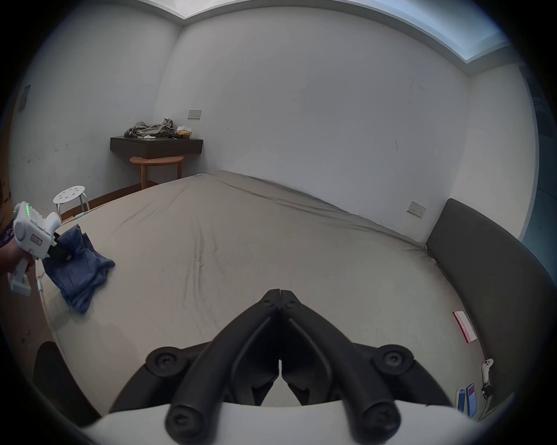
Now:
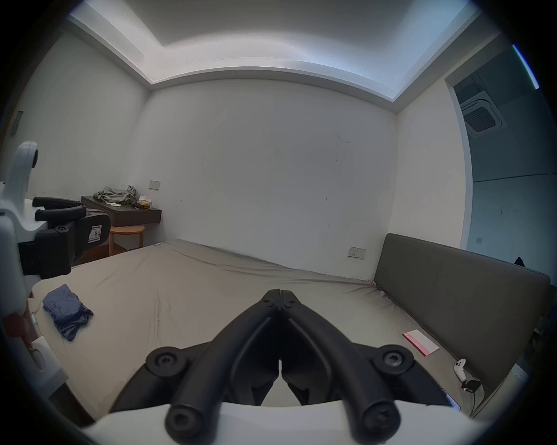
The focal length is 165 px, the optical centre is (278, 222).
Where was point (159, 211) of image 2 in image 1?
[200, 141]
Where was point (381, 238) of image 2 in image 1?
[443, 201]
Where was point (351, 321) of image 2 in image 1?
[412, 285]
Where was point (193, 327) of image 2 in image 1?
[248, 275]
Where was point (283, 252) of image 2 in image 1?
[341, 193]
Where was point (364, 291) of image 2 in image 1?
[417, 254]
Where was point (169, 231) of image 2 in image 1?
[212, 162]
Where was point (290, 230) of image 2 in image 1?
[353, 169]
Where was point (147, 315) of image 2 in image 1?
[185, 259]
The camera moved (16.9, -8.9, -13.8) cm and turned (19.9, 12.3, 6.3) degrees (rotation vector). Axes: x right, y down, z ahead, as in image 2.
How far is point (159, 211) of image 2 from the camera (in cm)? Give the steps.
Same point in image 1: (200, 141)
Lens distortion: too large to triangulate
Depth ≈ 145.2 cm
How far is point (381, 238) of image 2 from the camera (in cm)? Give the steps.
Same point in image 1: (443, 201)
Lens distortion: too large to triangulate
Depth ≈ 137.5 cm
